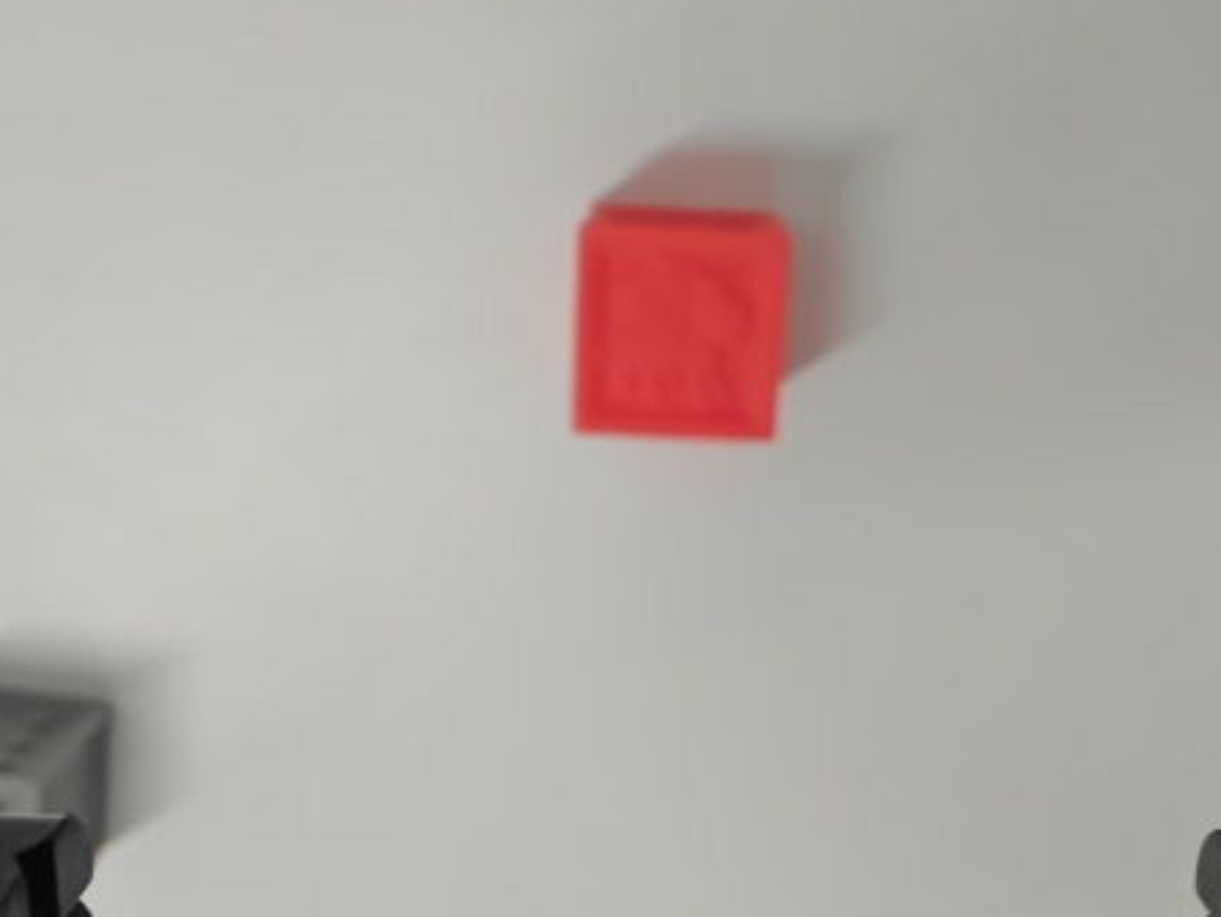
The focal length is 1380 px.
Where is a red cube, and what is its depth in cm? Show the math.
Location: (683, 296)
Opposite edges: (579, 318), (784, 328)
Size in pixels = √((784 - 579)² + (328 - 318)²) = 205 px
Physical size ≈ 5.3 cm
Distance from the camera = focal length · physical size / size in pixels = 1380 · 5.3 / 205 = 35.7 cm
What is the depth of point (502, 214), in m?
0.399
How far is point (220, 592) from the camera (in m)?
0.433
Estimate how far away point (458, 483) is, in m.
0.421
